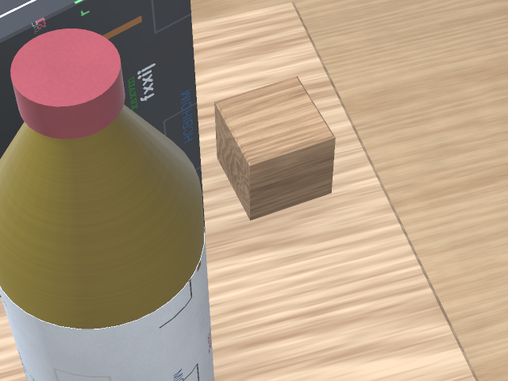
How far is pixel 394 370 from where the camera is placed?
0.480m

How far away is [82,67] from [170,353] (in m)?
0.112

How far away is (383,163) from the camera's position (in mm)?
1418

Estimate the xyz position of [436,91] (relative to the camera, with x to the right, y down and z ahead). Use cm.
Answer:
(23.5, -12.7, 149.3)

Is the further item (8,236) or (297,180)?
(297,180)

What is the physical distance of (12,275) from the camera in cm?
34.7

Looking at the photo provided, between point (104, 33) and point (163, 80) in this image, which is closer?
point (104, 33)

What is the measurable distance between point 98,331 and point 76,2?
0.108 meters

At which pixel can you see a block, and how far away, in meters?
(275, 147), 0.503 meters

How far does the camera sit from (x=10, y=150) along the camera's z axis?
344mm

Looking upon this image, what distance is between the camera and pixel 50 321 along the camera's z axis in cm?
35.7

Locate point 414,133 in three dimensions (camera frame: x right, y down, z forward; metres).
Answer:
(0.200, -0.071, 1.448)

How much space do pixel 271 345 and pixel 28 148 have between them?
18.8 cm

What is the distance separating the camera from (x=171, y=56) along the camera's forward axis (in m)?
0.429

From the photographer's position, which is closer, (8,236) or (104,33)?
(8,236)

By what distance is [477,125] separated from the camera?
1.456 m

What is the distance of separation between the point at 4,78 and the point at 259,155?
0.147 metres

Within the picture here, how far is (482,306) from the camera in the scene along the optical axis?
128.7cm
